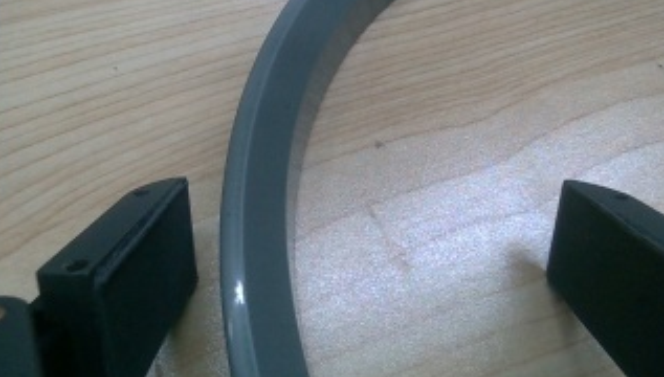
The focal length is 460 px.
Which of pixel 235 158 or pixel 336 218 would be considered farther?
pixel 336 218

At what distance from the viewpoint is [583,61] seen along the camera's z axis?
5.26 inches

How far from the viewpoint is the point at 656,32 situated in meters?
0.139

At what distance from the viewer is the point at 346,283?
0.103 meters

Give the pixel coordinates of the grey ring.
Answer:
(252, 218)

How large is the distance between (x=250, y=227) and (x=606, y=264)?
0.062 m

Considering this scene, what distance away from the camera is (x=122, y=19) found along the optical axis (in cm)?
14.1

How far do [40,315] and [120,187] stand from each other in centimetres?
5.5

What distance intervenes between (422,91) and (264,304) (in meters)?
0.078

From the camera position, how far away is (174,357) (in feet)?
0.313

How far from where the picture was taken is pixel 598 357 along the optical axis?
0.313 ft

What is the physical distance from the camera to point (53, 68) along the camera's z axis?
13.2 cm

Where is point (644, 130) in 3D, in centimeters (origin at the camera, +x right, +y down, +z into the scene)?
(8.4, -1.6, 12.2)

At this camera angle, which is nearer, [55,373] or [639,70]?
[55,373]

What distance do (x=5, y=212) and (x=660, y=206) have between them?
0.162 m

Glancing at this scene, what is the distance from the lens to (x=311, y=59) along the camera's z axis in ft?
0.354

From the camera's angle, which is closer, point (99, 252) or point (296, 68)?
point (99, 252)

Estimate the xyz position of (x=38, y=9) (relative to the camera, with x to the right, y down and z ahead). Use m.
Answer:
(-0.093, -0.057, 0.143)
